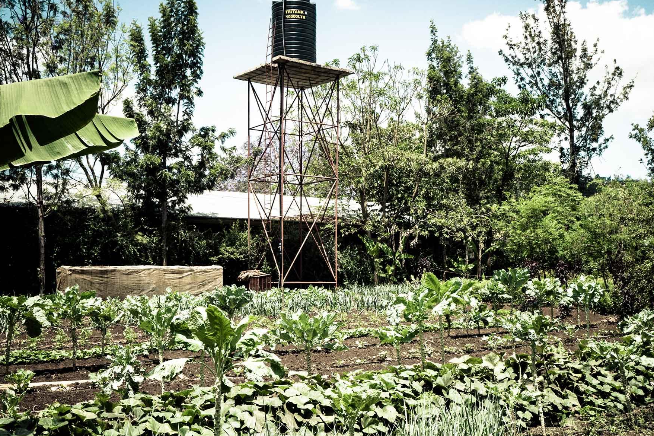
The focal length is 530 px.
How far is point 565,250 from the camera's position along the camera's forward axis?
17.9 meters

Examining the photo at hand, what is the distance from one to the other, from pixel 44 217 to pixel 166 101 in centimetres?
569

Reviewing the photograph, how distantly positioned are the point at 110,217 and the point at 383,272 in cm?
1015

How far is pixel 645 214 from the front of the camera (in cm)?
1214

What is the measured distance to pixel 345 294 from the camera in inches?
545

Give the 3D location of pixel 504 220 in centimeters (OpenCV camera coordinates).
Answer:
(706, 10, 2115)

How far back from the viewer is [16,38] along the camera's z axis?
17.6 meters

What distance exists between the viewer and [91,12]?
62.5 feet

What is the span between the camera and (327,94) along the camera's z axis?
19.6m

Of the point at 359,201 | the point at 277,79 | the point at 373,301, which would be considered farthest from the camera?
the point at 359,201

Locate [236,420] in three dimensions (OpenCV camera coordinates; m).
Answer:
(-0.69, 1.54, 4.07)

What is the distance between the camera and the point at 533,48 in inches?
1080

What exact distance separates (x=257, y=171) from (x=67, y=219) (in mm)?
14976

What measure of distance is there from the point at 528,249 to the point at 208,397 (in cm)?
1701

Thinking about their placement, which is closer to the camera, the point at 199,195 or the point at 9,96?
the point at 9,96

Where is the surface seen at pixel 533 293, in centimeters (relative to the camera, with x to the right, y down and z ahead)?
(436, 159, 1123)

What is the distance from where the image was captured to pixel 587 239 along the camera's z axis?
16505 mm

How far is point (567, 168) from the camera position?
88.3ft

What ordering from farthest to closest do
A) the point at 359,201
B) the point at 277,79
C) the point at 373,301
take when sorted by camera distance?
the point at 359,201, the point at 277,79, the point at 373,301

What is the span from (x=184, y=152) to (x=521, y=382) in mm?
15645

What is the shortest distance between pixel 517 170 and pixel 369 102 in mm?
8145

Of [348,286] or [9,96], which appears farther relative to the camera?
[348,286]

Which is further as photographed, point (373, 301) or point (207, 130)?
point (207, 130)
